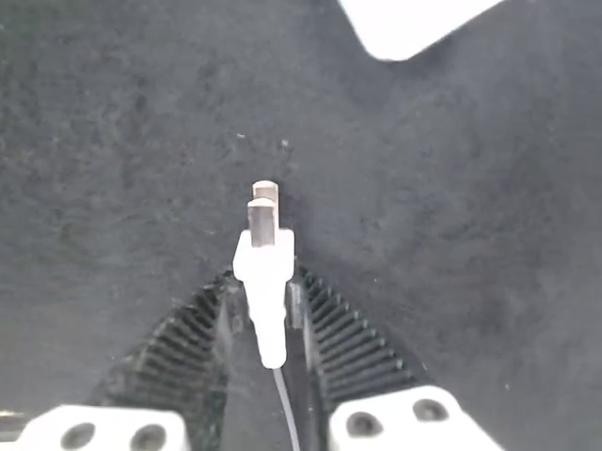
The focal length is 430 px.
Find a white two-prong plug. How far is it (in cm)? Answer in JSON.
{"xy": [264, 268], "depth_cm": 11.0}
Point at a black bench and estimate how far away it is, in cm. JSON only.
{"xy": [114, 113], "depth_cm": 10.5}
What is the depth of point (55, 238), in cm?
11.7
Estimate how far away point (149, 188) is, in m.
0.11
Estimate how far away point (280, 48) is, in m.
0.10
